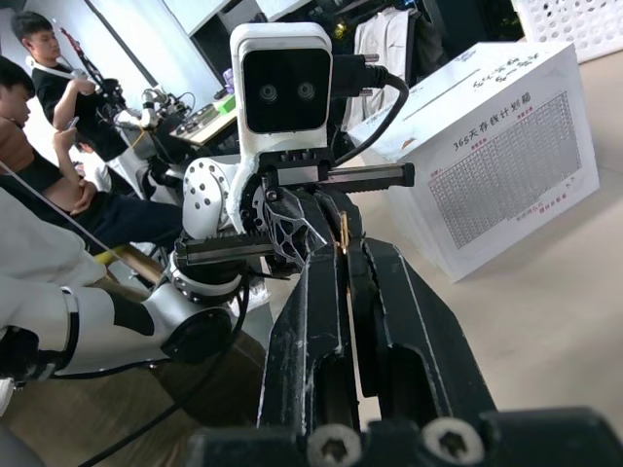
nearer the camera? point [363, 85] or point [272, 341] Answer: Point [272, 341]
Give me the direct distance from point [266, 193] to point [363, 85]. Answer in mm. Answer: ~72 millimeters
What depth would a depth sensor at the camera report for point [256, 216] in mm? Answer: ~189 millimeters
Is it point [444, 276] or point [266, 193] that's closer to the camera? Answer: Point [266, 193]
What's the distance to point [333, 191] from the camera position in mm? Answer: ~172 millimeters
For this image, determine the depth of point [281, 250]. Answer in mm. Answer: ~164 millimeters
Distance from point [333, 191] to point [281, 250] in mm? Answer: ~35 millimeters
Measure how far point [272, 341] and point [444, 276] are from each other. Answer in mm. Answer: ~354 millimeters
